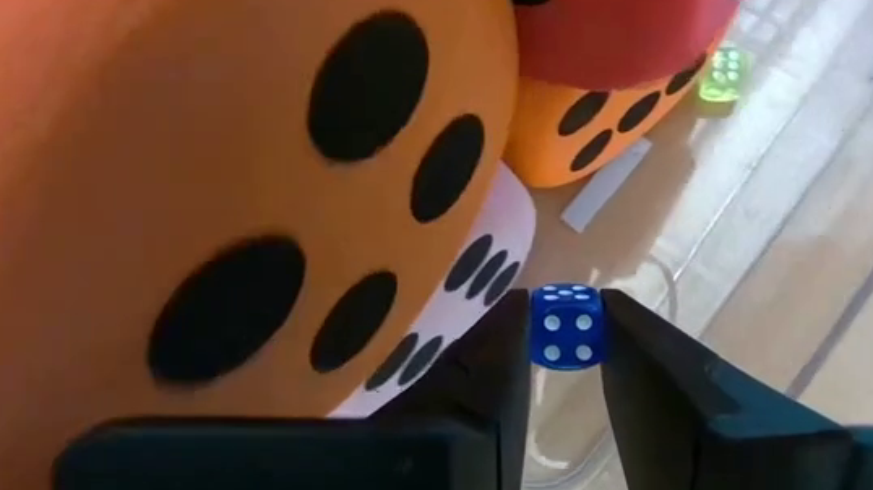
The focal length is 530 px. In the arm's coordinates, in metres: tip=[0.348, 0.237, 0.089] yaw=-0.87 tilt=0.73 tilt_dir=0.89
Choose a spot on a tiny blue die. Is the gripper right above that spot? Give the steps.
Tiny blue die: pixel (565, 326)
Where the gripper would land: (559, 312)
Error right in the picture ~ 0.002 m
Error up in the picture ~ -0.004 m
Picture right, in the arm's axes = (cos(yaw), sin(yaw)) = (cos(-0.87), sin(-0.87)) = (0.645, -0.764)
Picture up, in the arm's axes = (-sin(yaw), cos(yaw)) = (0.764, 0.645)
Move = error right * picture right + error up * picture up = 0.002 * (0.645, -0.764) + (-0.004) * (0.764, 0.645) = (-0.002, -0.004) m
Goal = tip + move = (0.348, 0.237) + (-0.002, -0.004) = (0.346, 0.233) m
Distance to move = sqrt((-0.002)**2 + (-0.004)**2) = 0.004 m
Lined up (within 0.02 m)? 0.004 < 0.02, so yes
